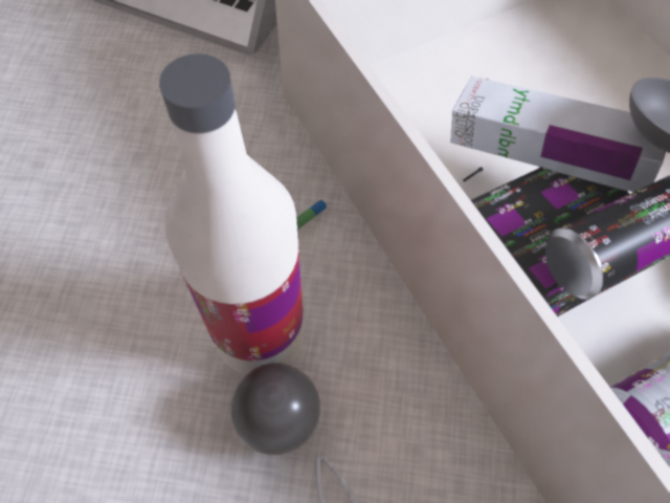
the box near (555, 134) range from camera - 0.502 metres.
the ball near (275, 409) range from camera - 0.438 metres.
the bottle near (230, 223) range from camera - 0.329 metres.
